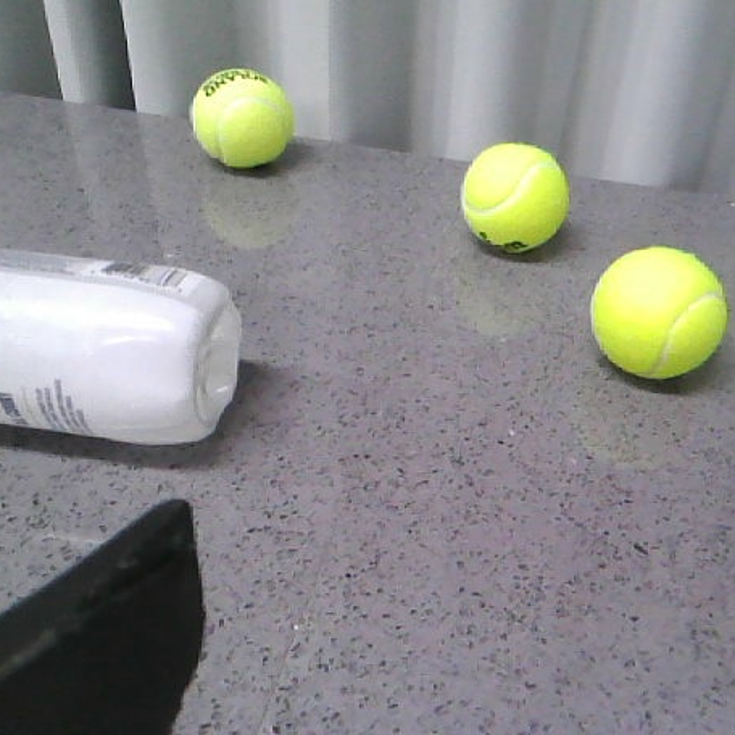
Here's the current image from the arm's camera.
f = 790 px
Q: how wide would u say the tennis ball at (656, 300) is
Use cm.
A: 6.6 cm
